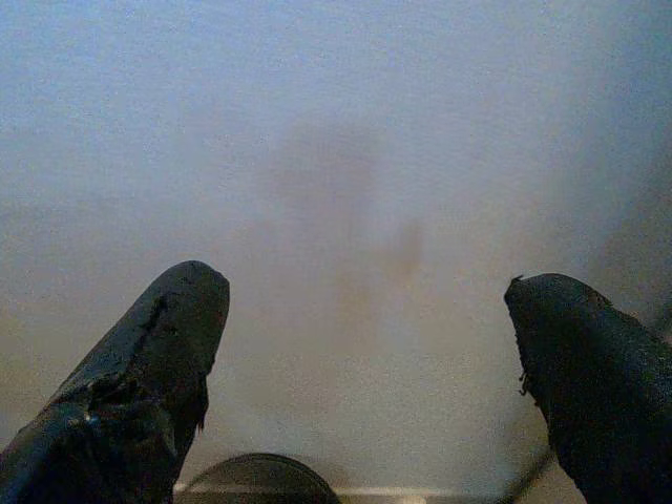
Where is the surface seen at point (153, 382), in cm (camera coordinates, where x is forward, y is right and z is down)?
(6.4, -2.8, 2.1)

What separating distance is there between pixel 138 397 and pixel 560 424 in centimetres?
7.4

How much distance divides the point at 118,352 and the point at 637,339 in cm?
8.3

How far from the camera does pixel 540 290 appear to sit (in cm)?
9.1

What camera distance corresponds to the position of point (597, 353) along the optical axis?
0.232 feet

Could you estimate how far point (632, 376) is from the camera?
64mm

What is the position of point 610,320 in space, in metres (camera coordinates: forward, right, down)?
(0.074, 0.048, 0.013)

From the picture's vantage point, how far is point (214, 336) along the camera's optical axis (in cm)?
8.7

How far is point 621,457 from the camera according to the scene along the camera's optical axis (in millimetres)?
64

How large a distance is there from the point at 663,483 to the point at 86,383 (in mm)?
81

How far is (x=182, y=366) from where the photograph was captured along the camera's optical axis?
70 mm

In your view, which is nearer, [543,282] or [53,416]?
[53,416]

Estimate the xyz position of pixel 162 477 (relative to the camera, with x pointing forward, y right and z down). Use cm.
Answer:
(6.5, -2.7, 3.5)

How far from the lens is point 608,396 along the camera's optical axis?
0.067m

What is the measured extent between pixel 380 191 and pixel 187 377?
0.176 meters

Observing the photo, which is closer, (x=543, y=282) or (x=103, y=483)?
(x=103, y=483)

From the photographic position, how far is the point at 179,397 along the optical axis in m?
0.069

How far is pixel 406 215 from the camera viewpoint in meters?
0.242

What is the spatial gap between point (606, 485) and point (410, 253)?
0.650ft
